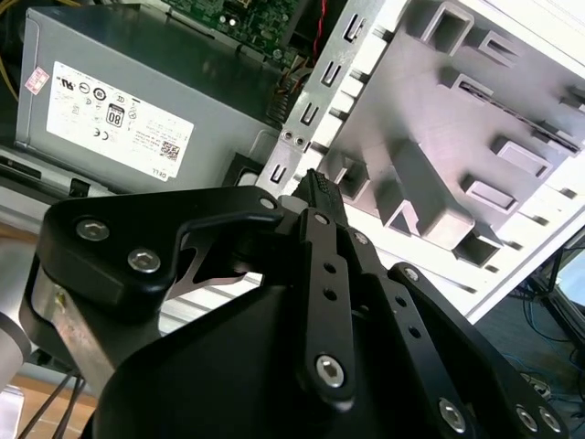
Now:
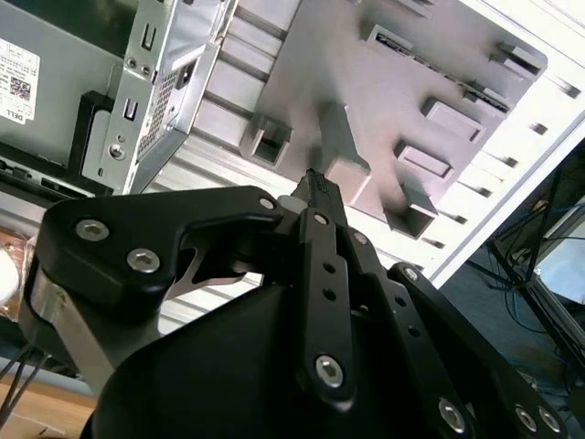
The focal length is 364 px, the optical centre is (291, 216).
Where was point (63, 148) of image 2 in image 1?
hidden
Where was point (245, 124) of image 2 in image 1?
[320, 159]
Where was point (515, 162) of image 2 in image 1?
[574, 194]
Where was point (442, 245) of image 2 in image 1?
[497, 269]
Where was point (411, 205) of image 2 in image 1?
[479, 236]
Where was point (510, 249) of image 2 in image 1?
hidden
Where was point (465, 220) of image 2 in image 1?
[521, 247]
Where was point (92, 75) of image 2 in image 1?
[240, 140]
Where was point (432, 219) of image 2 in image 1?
[497, 249]
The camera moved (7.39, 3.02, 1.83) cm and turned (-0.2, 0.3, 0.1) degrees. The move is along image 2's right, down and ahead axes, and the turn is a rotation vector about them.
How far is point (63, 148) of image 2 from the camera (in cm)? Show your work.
Match in image 1: hidden, so can't triangulate
Depth by eye ≈ 21.1 cm
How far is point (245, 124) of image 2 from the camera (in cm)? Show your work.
Match in image 1: (320, 159)
Lens distortion: small
Corrected for the turn = (320, 159) rotated by (0.2, -0.3, -0.1) degrees = (318, 158)
Disparity in x = 318 - 245 = 73 px
Pixels from centre = 318 - 291 = 27 px
Depth = (focal length · move right - pixels from centre · move ahead) / disparity = (364 · 7.39 - 27 · 1.83) / 73 = (2689.96 - 49.41) / 73 = 2640.55 / 73 = 36.2 cm
